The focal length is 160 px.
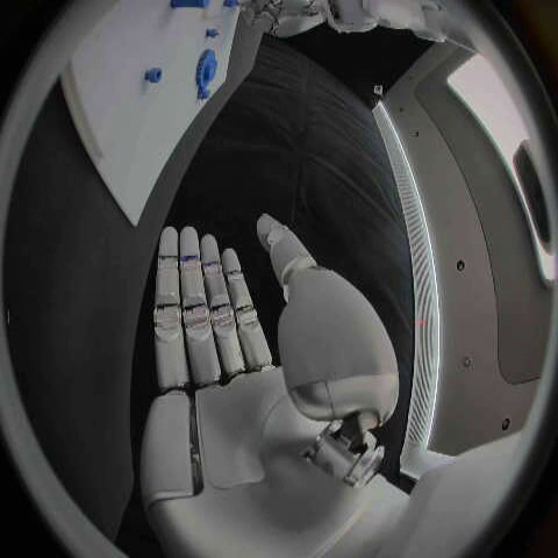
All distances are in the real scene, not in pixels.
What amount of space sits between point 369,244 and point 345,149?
746mm

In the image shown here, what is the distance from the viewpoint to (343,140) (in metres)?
1.136

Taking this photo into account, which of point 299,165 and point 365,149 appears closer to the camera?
point 299,165

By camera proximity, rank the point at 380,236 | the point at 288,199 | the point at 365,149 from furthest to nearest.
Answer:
the point at 365,149 > the point at 380,236 > the point at 288,199

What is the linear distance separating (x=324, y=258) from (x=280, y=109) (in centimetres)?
99.2

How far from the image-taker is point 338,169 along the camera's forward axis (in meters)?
0.996

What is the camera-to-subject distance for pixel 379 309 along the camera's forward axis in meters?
0.862

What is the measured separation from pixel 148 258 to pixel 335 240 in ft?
2.820

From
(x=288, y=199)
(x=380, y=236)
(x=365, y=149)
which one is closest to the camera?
(x=288, y=199)

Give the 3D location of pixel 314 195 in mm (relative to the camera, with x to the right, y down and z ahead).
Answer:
(238, -392, 847)

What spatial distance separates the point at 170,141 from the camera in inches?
7.13

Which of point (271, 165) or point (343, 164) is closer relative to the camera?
point (271, 165)

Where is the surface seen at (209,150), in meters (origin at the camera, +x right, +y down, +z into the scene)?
(-0.334, -0.537, 0.665)

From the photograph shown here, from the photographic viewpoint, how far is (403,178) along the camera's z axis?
1.314m

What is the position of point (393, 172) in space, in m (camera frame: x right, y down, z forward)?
(1.499, -1.070, 1.433)

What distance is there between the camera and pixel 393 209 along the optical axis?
3.941 feet

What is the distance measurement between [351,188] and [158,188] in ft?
3.889

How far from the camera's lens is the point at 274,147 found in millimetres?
816

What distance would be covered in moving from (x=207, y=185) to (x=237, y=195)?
0.146 metres

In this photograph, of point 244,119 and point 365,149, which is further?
point 365,149

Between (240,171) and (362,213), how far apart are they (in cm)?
86.2

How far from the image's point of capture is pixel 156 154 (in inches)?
6.29

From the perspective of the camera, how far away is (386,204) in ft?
3.831
